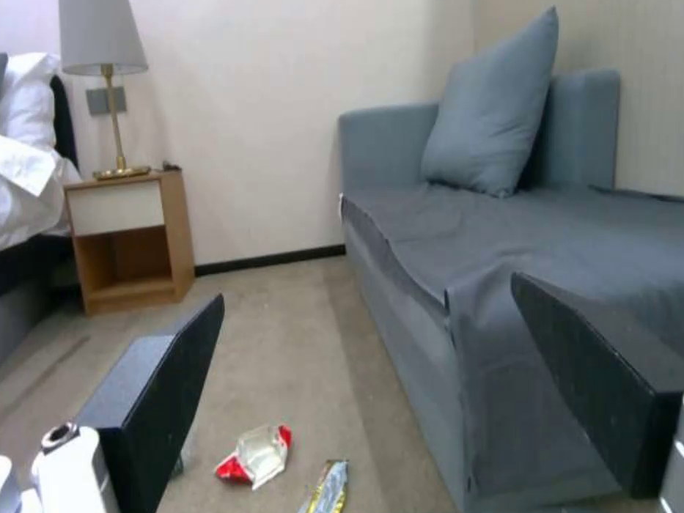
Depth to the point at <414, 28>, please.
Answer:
188cm.
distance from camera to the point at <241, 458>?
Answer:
71cm.
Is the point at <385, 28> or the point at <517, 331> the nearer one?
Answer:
The point at <517, 331>.
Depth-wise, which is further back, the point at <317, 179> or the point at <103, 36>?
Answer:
The point at <317, 179>.
